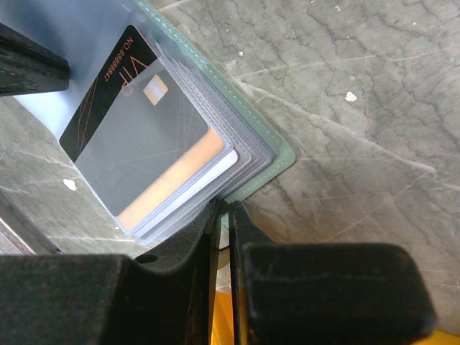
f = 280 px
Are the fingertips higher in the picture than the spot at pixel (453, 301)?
yes
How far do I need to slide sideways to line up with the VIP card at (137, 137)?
left by 4.3 cm
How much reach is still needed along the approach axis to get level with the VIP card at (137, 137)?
around 1.4 cm
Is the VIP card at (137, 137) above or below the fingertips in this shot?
above
